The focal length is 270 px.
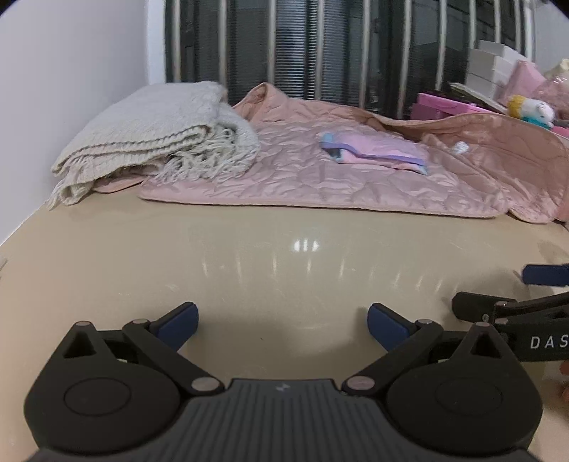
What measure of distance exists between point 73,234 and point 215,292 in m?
0.209

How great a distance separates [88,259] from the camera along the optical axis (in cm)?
19.9

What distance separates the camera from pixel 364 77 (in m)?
0.632

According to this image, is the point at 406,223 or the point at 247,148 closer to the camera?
the point at 406,223

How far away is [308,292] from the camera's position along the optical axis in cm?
17.7

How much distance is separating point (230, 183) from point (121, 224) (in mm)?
132

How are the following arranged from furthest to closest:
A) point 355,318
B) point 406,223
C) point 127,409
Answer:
1. point 406,223
2. point 355,318
3. point 127,409

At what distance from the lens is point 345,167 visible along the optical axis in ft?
1.160

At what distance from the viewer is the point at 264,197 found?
27.7 cm

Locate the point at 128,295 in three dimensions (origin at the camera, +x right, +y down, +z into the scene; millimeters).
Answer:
(-113, 39, 168)

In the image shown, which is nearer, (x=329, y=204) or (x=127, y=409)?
(x=127, y=409)

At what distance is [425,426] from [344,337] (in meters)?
0.106

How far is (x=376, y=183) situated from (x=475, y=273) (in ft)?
0.561

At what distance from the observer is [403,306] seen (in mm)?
163

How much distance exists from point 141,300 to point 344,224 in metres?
0.188

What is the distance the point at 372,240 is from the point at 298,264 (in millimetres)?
76

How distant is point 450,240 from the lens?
0.228 m

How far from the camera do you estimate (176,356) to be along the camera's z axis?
70mm

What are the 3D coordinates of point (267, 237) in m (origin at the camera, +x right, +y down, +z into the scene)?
(-0.014, -0.004, 0.230)

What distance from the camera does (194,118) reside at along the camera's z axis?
1.030ft

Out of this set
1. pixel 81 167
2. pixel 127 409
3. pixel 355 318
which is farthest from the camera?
pixel 81 167

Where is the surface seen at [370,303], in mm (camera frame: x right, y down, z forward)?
(57, 40, 168)

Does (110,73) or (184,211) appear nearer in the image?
(184,211)
